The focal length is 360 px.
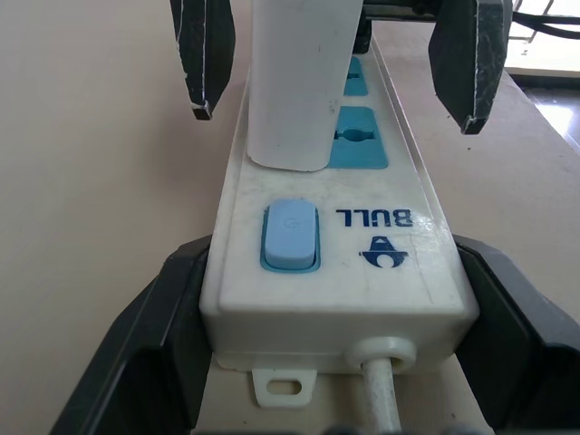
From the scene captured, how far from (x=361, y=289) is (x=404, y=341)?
16 millimetres

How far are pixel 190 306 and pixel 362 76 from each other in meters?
0.117

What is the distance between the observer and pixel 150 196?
0.438 feet

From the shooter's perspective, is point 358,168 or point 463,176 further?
point 463,176

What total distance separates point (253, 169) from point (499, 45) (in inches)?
2.65

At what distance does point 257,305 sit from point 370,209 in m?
0.039

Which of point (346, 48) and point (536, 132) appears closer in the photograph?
point (346, 48)

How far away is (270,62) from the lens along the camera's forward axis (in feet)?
0.269

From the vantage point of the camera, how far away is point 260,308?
7.0 cm

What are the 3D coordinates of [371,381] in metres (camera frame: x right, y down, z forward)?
(0.018, 0.035, 0.077)

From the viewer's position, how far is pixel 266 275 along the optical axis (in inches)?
2.96

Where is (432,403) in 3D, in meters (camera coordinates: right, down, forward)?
(0.035, 0.046, 0.088)

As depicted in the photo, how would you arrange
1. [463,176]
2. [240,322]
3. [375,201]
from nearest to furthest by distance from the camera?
[240,322] → [375,201] → [463,176]

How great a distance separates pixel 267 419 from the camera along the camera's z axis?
3.43 inches

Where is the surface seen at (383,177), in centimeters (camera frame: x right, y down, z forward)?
(2.6, -1.2, 9.9)

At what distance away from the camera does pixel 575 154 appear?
0.165 meters

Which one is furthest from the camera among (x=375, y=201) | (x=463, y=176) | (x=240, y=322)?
(x=463, y=176)

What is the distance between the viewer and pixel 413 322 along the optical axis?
73mm

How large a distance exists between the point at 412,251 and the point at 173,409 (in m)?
0.060

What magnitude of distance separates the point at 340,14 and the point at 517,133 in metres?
0.144

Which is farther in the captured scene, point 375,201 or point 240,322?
point 375,201

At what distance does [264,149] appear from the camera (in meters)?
0.097

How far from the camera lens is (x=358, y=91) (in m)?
0.136
